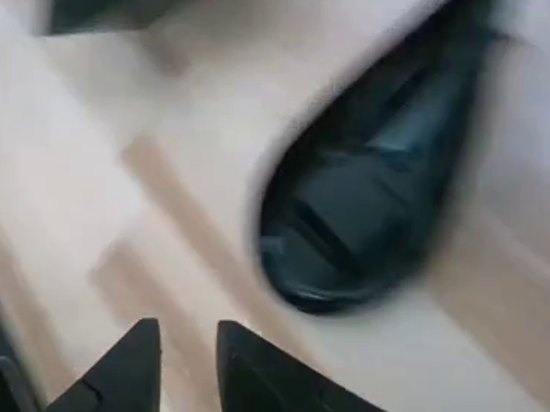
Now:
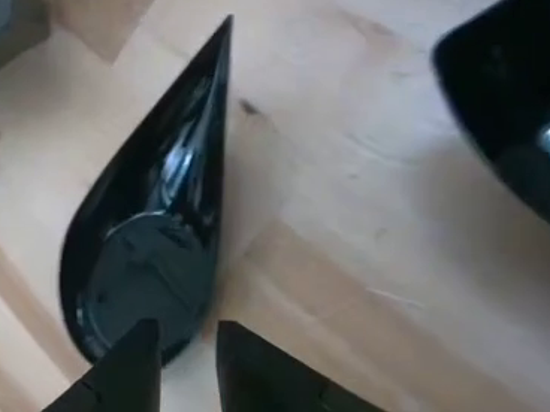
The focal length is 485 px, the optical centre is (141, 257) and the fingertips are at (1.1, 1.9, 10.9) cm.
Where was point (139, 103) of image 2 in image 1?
[355, 31]
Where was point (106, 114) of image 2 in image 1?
[311, 43]
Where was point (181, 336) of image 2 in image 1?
[385, 280]
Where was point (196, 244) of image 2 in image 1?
[415, 191]
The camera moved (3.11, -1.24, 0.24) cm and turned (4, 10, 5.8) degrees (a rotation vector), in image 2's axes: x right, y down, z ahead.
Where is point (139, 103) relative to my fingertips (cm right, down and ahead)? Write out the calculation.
In image 1: (355, 31)
Lens distortion: small
Without the rotation = (355, 31) rotated by (-4, -10, -5.8) degrees = (236, 67)
Disparity in x = 236 - 139 = 97 px
Pixels from centre = 236 - 141 = 95 px
Depth = (focal length * move right - pixels from centre * move ahead) / disparity = (485 * 3.11 - 95 * 0.24) / 97 = (1508.35 - 22.8) / 97 = 1485.55 / 97 = 15.3 cm
Right of the camera = (x - centre x) * depth / focal length = (139 - 141) * 15.3 / 485 = -0.1 cm
Down from the camera = (y - centre y) * depth / focal length = (103 - 257) * 15.3 / 485 = -4.9 cm
From the fingertips = (right, down, depth) - fingertips = (-0.1, -4.9, 15.3) - (1.1, 1.9, 10.9) = (-1.2, -6.8, 4.4) cm
Between the fingers? no
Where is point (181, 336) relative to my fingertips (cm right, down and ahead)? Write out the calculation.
In image 1: (385, 280)
Lens distortion: small
Without the rotation = (385, 280) rotated by (-4, -10, -5.8) degrees = (290, 292)
Disparity in x = 290 - 181 = 109 px
Pixels from centre = 290 - 141 = 149 px
Depth = (focal length * move right - pixels from centre * move ahead) / disparity = (485 * 3.11 - 149 * 0.24) / 109 = (1508.35 - 35.76) / 109 = 1472.59 / 109 = 13.5 cm
Right of the camera = (x - centre x) * depth / focal length = (181 - 141) * 13.5 / 485 = 1.1 cm
Down from the camera = (y - centre y) * depth / focal length = (336 - 257) * 13.5 / 485 = 2.2 cm
From the fingertips = (right, down, depth) - fingertips = (1.1, 2.2, 13.5) - (1.1, 1.9, 10.9) = (0.0, 0.3, 2.6) cm
Between the fingers? no
